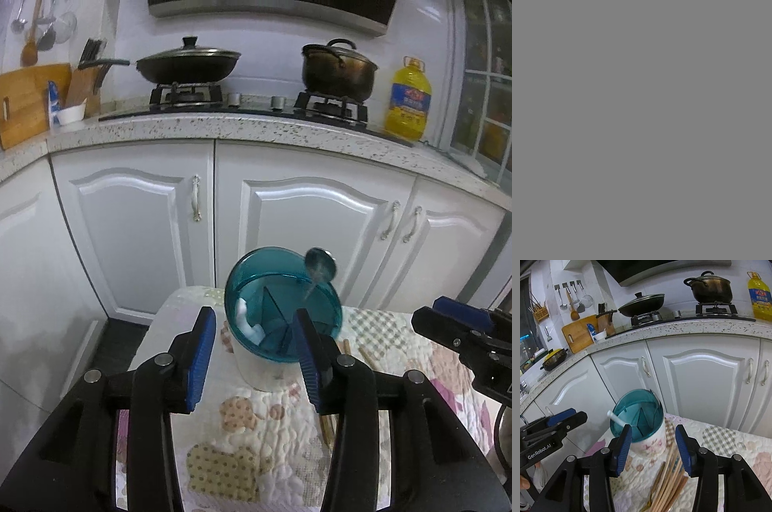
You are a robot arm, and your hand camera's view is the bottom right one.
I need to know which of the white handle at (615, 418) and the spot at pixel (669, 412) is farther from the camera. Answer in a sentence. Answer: My answer is the spot at pixel (669, 412).
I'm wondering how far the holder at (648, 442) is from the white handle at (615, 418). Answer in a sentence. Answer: It's about 9.2 centimeters.
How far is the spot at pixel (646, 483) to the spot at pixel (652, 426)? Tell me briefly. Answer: About 14.4 centimeters.
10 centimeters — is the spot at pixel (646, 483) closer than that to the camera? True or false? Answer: false
